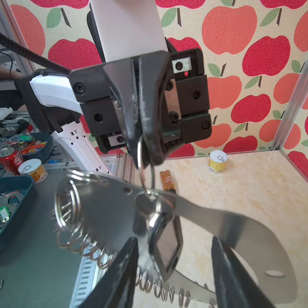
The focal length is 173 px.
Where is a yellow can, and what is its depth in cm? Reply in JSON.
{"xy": [217, 161], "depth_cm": 70.9}
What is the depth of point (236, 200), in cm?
63.7
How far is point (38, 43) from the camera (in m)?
0.548
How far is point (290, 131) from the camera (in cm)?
82.6
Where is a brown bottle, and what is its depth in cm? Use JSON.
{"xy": [167, 181], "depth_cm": 65.1}
